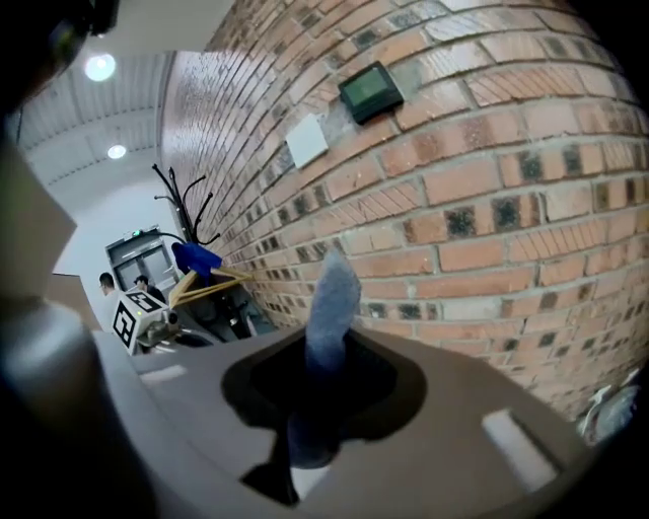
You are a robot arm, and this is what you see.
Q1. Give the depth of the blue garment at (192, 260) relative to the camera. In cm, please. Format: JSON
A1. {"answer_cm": 47.2}

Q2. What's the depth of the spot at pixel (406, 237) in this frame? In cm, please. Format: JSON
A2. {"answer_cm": 25.7}

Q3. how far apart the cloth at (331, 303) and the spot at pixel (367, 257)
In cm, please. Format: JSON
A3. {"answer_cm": 24.9}

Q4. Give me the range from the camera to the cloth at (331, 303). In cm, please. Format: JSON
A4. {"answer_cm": 9.0}

